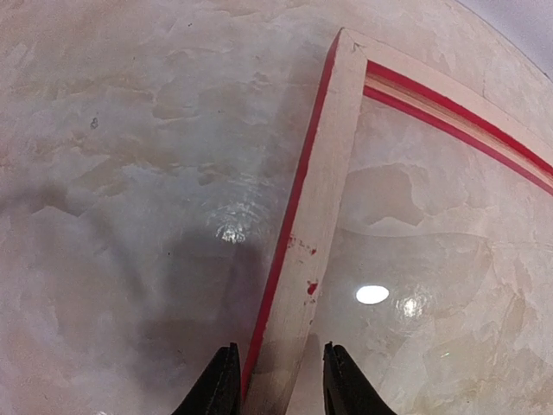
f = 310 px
### Need depth of the spot at column 365, row 291 from the camera. Round it.
Approximately 0.12 meters.

### Need depth of the spot at column 169, row 92 from the camera. Round it.
Approximately 0.12 meters.

### Need depth of the spot at column 81, row 192 from the camera. Round it.
Approximately 0.11 meters.

### Need depth of the spot at column 369, row 390 from the camera. Round it.
Approximately 0.06 meters.

### Need depth of the spot at column 123, row 41 from the camera. Round it.
Approximately 0.12 meters.

